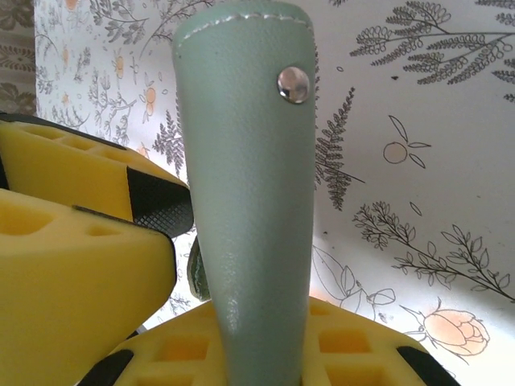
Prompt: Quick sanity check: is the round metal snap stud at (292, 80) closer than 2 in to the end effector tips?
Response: no

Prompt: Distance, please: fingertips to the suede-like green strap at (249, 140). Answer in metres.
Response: I'd put it at 0.060 m.

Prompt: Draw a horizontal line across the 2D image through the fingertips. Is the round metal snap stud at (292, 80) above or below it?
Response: The round metal snap stud at (292, 80) appears above the fingertips in the 2D image.

